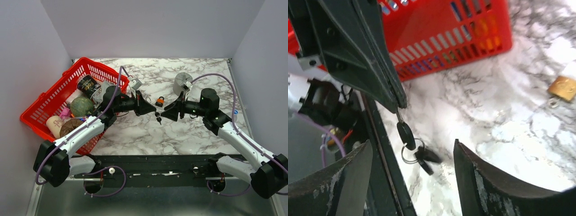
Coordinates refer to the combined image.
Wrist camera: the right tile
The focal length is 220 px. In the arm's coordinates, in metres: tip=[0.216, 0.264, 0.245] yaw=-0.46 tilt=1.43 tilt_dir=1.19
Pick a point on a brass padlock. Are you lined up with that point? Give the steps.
Brass padlock: at (564, 87)
Where the gripper would land if it went straight down: (495, 201)
Gap right in the image: about 0.133 m
Gap up in the image: about 0.145 m
Image right, in the arm's axes = (cos(yaw), sin(yaw)) = (cos(-0.46), sin(-0.46)) = (0.896, -0.444)
Image up, in the arm's axes = (-sin(yaw), cos(yaw)) = (0.444, 0.896)
Move = gap right * image right + gap up * image up = 0.133 * (0.896, -0.444) + 0.145 * (0.444, 0.896) = (0.184, 0.071) m
New position = tip + move = (0.216, 0.264) + (0.184, 0.071) = (0.400, 0.335) m
Distance to move = sqrt(0.184^2 + 0.071^2) = 0.197 m
Lined up (within 0.02 m)? 0.197 >= 0.02, so no
